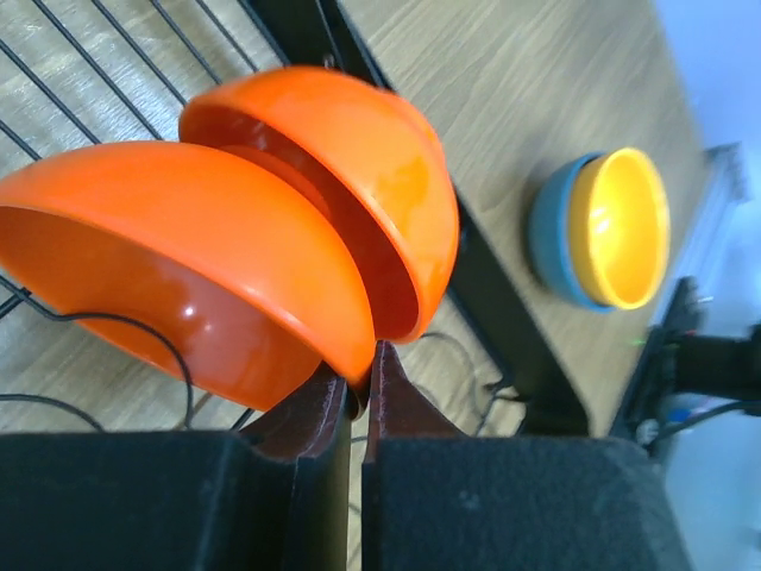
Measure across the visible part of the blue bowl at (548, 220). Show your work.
Actual size ≈ 9.7 cm
Edge pixels: (563, 166), (571, 303)
Apparent size = √((571 − 563)² + (303 − 166)²) = 137 px
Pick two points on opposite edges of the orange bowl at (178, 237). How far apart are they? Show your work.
Actual size ≈ 8.5 cm
Edge pixels: (26, 167), (372, 353)
Apparent size = √((372 − 26)² + (353 − 167)²) = 393 px
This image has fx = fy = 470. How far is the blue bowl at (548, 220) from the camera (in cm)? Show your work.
Distance from the camera = focal length × actual size / apparent size = 470 × 9.7 / 137 = 33.3 cm
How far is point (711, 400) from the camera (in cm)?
47.8
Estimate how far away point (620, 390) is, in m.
0.444
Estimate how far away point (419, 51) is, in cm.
28.6
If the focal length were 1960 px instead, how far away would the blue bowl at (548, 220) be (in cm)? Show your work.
Distance from the camera = focal length × actual size / apparent size = 1960 × 9.7 / 137 = 138.8 cm
